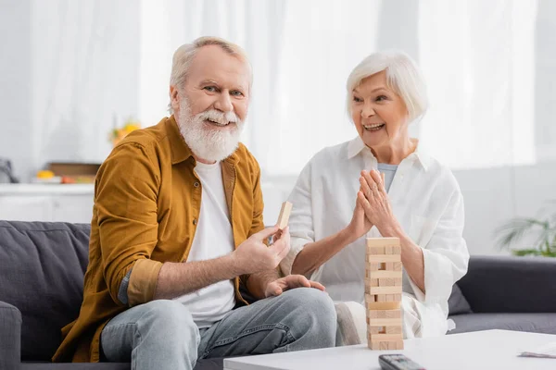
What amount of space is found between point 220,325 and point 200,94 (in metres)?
0.68

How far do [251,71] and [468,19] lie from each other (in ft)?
10.5

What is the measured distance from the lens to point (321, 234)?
2.73 m

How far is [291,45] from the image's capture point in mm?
6305

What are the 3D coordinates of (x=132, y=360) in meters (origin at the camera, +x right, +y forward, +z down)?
(-0.34, 1.86, 0.42)

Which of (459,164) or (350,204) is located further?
(459,164)

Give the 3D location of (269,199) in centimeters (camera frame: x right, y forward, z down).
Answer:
(-7, 583, 11)

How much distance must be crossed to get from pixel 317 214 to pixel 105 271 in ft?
2.91

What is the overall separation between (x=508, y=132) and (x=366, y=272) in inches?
136

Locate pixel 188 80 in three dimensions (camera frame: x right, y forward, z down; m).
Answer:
(-0.27, 2.37, -0.31)

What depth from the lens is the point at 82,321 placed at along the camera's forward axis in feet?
7.05

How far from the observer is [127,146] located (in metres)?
2.19

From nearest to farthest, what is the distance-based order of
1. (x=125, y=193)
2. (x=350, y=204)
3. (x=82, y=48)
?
(x=125, y=193), (x=350, y=204), (x=82, y=48)

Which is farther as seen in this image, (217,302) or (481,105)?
(481,105)

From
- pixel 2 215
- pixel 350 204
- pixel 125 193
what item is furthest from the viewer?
pixel 2 215

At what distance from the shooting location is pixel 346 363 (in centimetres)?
169

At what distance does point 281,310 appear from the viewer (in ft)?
6.89

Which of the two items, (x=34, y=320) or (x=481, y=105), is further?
(x=481, y=105)

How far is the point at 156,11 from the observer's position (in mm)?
6270

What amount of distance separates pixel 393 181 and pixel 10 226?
1.28m

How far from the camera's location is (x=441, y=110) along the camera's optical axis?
536 cm

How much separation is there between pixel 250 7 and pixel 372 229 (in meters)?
4.09

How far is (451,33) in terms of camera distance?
5297 millimetres
